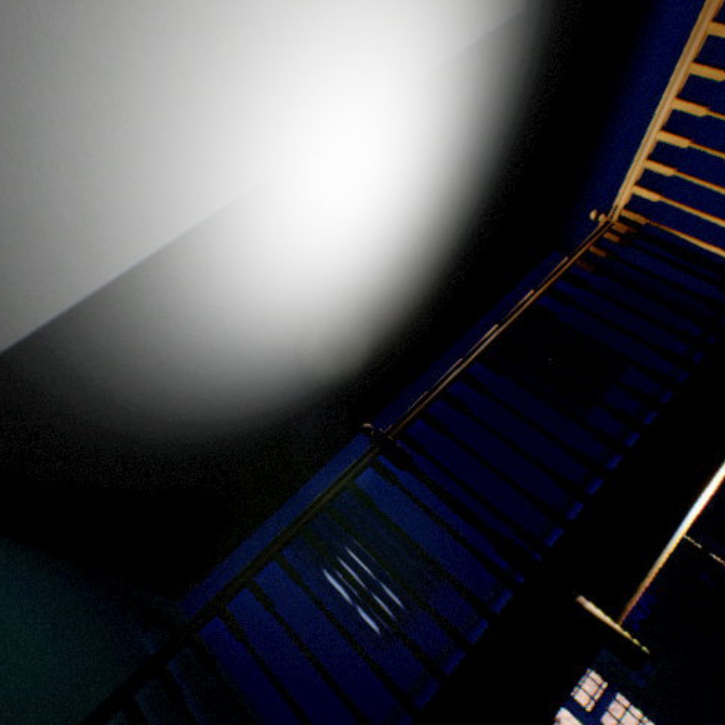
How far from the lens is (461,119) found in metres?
5.32

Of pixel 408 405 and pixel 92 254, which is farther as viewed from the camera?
pixel 408 405

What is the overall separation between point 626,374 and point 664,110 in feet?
21.4

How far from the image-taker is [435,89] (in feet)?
15.5

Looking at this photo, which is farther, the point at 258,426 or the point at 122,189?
the point at 258,426

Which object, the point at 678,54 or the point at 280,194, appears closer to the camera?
the point at 280,194

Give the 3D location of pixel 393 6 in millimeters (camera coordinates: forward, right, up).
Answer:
(3825, 223, 2692)

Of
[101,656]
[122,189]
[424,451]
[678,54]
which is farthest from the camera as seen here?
[678,54]

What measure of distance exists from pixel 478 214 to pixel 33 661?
22.2ft

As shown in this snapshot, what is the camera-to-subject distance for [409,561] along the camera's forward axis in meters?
6.71

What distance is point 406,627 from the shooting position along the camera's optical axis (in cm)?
647

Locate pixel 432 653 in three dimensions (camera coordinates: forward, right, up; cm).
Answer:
(628, 94, -398)

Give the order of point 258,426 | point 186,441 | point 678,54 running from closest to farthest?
point 186,441 < point 258,426 < point 678,54

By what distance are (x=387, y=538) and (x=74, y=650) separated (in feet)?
14.5

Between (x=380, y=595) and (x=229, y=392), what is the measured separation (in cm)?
381

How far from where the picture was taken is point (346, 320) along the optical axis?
585 cm

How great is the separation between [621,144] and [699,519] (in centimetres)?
599

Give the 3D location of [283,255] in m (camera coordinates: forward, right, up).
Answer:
(4.40, -0.73, 0.97)

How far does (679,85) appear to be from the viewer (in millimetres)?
2932

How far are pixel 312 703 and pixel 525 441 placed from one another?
5.08 metres

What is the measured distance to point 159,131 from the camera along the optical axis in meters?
2.97

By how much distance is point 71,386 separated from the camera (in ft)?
11.3

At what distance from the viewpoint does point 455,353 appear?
29.9 feet
